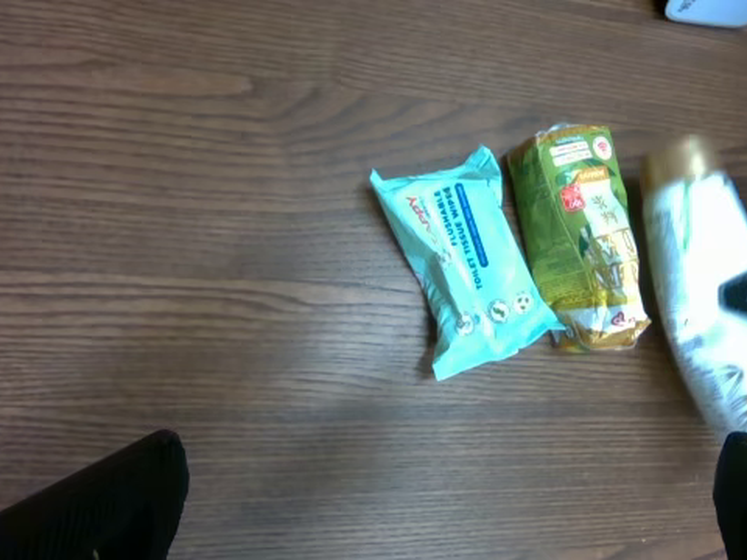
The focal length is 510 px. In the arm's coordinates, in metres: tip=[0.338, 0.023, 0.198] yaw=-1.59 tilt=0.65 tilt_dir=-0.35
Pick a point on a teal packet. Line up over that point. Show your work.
Teal packet: pixel (442, 204)
Where the gripper would land: (353, 389)
Error right in the picture ≈ 0.043 m
Error up in the picture ≈ 0.105 m
Picture right, in the arm's axes = (cos(yaw), sin(yaw)) = (cos(-1.59), sin(-1.59)) = (-0.019, -1.000)
Picture up, in the arm's axes = (-sin(yaw), cos(yaw)) = (1.000, -0.019)
Move = error right * picture right + error up * picture up = 0.043 * (-0.019, -1.000) + 0.105 * (1.000, -0.019) = (0.104, -0.045) m
New position = tip + move = (0.338, 0.023) + (0.104, -0.045) = (0.442, -0.022) m
Distance to move = sqrt(0.104^2 + (-0.045)^2) = 0.113 m
Already lined up (within 0.02 m)? 0.113 >= 0.02, so no
